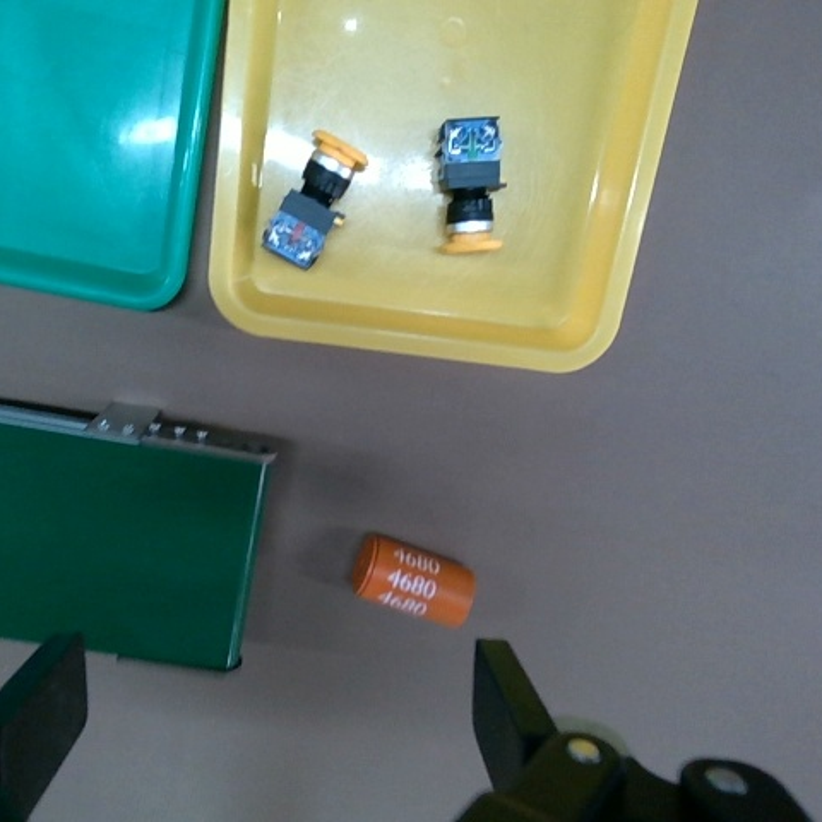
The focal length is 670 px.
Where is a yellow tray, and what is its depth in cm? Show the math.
Position in the image: (577, 76)
Edges: (219, 157), (651, 188)
Apparent size = sqrt((651 - 219)^2 + (188 - 157)^2) = 433 px
Real size: about 26.5 cm
Depth = focal length * real size / apparent size = 670 * 26.5 / 433 = 41.0 cm
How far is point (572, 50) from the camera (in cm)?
40.7
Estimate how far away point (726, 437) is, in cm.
47.8
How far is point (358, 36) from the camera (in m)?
0.403
